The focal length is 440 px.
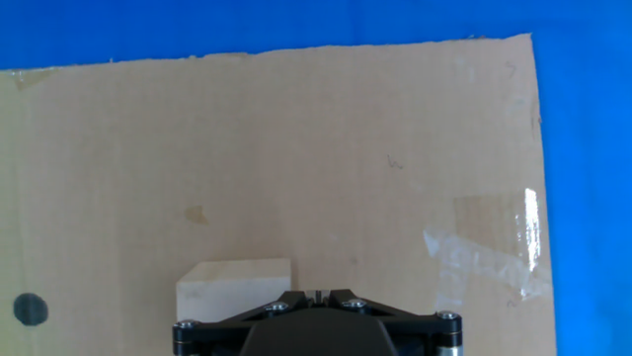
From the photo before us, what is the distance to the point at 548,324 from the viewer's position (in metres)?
0.31

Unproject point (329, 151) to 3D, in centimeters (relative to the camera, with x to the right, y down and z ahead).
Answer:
(0.6, -2.2, 30.1)

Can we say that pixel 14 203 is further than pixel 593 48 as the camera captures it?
No

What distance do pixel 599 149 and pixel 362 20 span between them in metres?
0.19

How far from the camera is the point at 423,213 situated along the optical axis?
0.999 ft

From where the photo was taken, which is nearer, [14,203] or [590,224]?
[14,203]

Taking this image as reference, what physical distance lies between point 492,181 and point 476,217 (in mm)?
27

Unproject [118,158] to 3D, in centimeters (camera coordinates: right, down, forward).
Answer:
(-13.2, -1.7, 29.3)

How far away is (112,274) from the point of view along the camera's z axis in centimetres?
29.3

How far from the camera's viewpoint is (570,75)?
0.31m

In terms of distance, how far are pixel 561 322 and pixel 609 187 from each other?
10.1 centimetres

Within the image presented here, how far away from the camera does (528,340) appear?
31.0cm

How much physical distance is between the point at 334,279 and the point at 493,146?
0.14m

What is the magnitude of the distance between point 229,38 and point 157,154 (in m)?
0.09

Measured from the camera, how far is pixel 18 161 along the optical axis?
0.29 m

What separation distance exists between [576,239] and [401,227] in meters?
0.13

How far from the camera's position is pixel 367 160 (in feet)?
0.99

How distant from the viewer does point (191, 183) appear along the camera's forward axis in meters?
0.30

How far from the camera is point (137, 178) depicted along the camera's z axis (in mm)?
294

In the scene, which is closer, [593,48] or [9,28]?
[9,28]

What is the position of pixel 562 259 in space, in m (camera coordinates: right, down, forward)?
(0.170, 0.053, 0.314)
